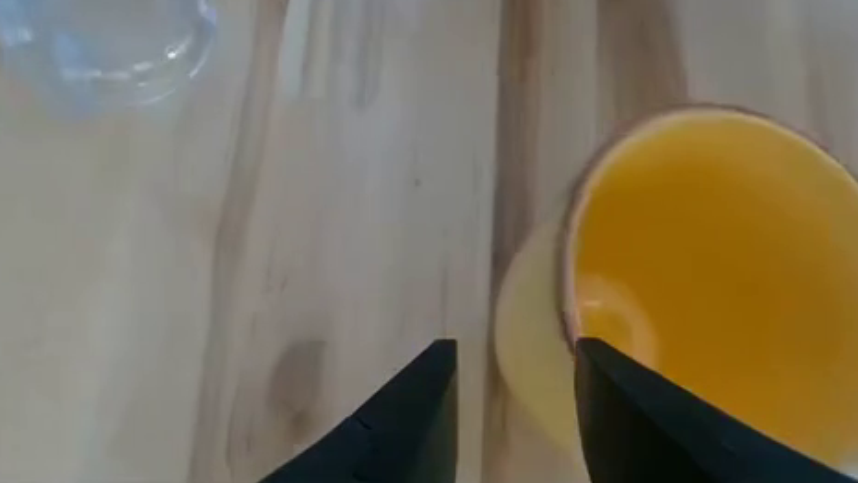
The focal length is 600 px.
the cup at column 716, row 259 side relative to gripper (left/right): Right
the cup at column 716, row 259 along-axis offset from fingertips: 0.066 m
